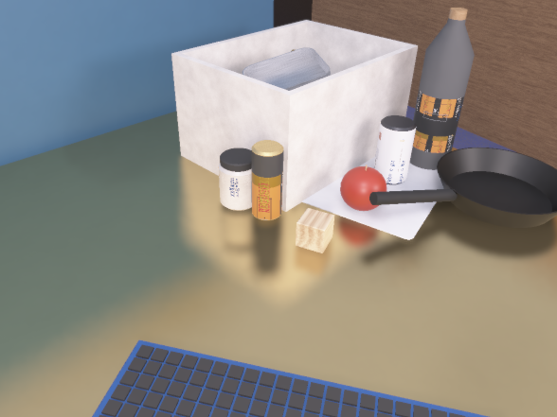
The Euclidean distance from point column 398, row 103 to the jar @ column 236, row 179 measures 42.3 centimetres.
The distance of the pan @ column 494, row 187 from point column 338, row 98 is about 36.0 centimetres.
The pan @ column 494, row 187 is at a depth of 94.2 centimetres.
